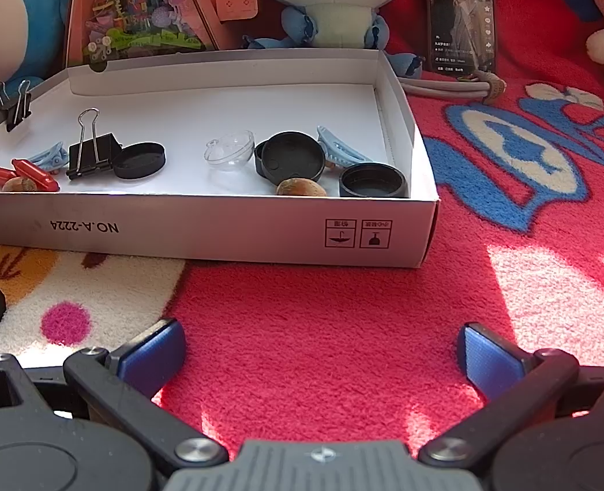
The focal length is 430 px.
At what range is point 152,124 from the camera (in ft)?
0.977

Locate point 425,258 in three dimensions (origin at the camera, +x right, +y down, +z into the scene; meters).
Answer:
(0.053, 0.006, 0.180)

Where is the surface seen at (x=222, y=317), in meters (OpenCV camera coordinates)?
(-0.031, 0.028, 0.165)

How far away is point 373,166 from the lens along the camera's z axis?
22.7cm

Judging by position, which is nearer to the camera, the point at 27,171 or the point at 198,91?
the point at 27,171

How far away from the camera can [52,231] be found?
0.182 m

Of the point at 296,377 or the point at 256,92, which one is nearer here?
the point at 296,377

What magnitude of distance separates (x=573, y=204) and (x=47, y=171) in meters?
0.327

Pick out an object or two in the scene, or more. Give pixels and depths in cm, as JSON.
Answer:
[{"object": "white box", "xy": [227, 233], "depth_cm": 17.5}, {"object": "binder clip", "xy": [94, 152], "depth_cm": 23.5}]

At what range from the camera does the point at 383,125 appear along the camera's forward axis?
0.288 m

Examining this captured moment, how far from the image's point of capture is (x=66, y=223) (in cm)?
17.8

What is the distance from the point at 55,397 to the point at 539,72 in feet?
1.624

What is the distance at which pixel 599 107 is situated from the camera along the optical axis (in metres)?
0.341

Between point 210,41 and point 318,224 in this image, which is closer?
point 318,224

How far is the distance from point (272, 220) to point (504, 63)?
380 millimetres

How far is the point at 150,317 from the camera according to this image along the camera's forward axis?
0.535 feet

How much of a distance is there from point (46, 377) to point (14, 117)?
0.300m

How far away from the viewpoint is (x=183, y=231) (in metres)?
0.176
